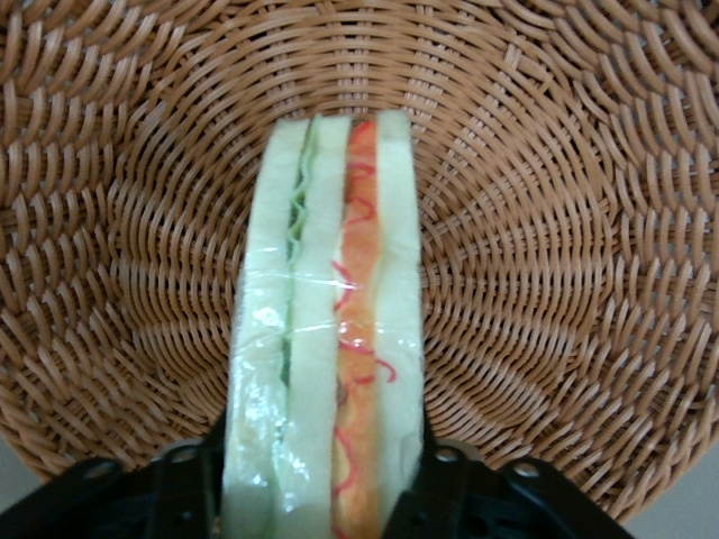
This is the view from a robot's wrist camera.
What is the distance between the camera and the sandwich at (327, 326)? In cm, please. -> 11.0 cm.
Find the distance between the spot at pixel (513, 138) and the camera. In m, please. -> 0.171 m.
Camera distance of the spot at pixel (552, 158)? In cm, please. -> 17.3 cm.
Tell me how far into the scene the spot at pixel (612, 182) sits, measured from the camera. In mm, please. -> 177 mm.
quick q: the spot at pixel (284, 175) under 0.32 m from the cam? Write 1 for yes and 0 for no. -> 1
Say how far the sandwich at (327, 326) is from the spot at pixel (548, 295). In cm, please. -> 11.9 cm.
